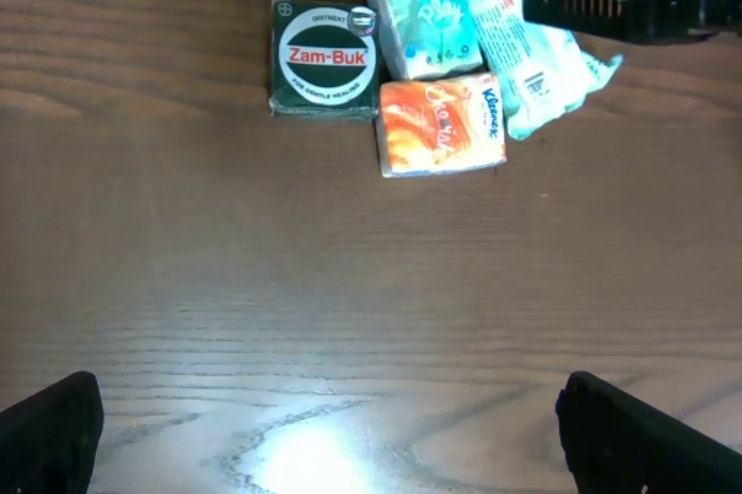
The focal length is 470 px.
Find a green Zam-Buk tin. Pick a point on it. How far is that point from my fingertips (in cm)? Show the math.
Where the fingertips would meet: pixel (323, 400), depth ≈ 9.5 cm
Green Zam-Buk tin: pixel (325, 50), depth ≈ 26.9 cm
Ahead = object depth - fingertip depth = 26.9 - 9.5 = 17.4 cm
Right of the fingertips ≈ 0.0 cm
Down from the fingertips ≈ -13.9 cm
Distance = sqrt(ahead^2 + right^2 + down^2) = sqrt(17.4^2 + 0.0^2 + (-13.9)^2) = 22.3 cm
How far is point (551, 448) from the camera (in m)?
0.320
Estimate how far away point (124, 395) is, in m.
0.284
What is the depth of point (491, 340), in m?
0.313
